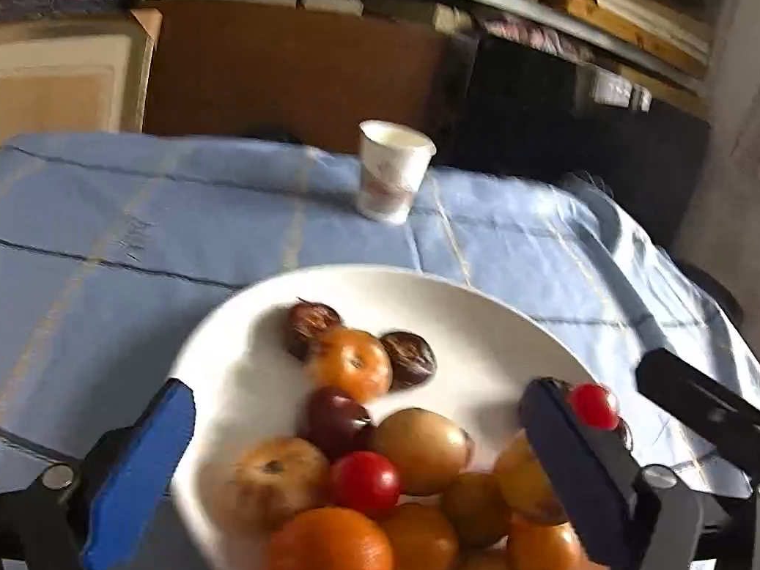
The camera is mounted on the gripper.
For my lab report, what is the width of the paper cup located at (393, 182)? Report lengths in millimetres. 65 millimetres
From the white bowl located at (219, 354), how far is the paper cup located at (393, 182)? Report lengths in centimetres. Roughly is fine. 26 centimetres
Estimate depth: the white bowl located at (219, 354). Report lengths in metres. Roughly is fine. 0.24 metres
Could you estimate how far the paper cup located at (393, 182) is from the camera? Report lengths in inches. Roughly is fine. 17 inches
